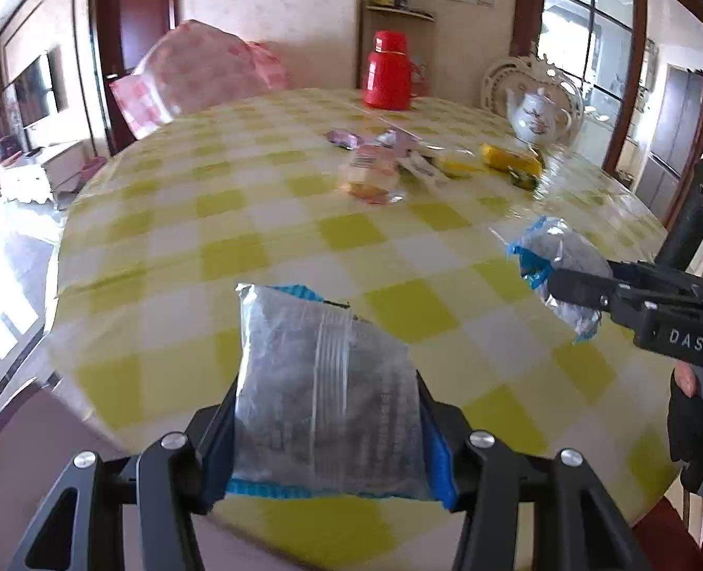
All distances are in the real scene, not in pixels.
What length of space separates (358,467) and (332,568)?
0.087 m

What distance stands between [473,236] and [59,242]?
49.9cm

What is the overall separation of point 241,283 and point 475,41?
1722mm

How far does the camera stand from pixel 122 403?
0.157m

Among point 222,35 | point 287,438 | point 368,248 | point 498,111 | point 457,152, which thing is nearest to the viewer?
point 287,438

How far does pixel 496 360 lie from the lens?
0.209 m

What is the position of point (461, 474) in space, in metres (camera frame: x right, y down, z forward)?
(0.028, 0.046, 0.066)

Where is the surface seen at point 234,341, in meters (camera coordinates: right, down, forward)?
(-0.078, 0.037, 0.204)

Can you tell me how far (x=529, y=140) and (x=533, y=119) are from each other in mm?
64

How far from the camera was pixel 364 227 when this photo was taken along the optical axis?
0.318 metres

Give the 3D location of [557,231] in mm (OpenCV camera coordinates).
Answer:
(123, -33, 162)

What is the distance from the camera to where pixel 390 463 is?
8.4 centimetres

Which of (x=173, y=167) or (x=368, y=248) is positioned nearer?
(x=368, y=248)

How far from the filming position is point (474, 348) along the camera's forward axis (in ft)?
0.707

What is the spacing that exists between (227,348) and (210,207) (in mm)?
203

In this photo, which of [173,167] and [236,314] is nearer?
[236,314]

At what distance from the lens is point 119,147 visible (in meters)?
1.954

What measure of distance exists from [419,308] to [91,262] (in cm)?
32.3

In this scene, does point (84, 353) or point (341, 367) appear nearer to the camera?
point (341, 367)

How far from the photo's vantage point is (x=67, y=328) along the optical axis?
190 millimetres

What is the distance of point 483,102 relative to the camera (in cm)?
135.1

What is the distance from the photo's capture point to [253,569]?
103 mm

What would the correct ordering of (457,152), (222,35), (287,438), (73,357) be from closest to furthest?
1. (287,438)
2. (73,357)
3. (457,152)
4. (222,35)
